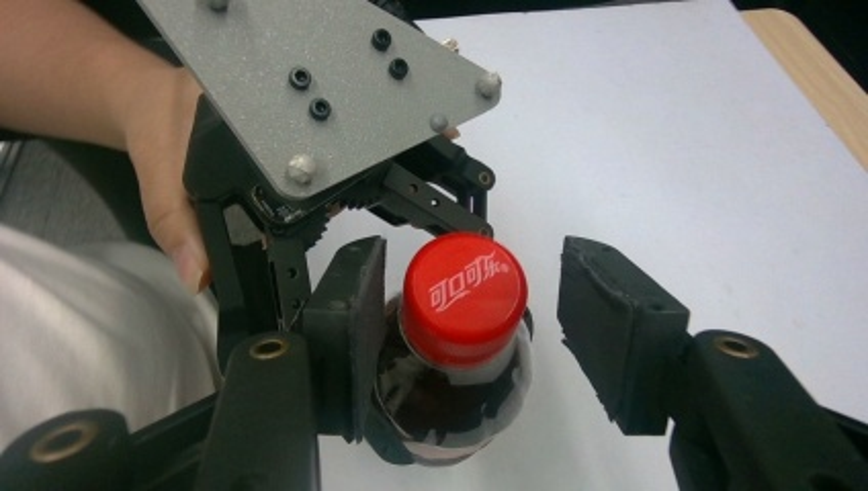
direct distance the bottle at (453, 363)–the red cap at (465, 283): 2.0 cm
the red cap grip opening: 2.7 cm
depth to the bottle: 10.7 cm
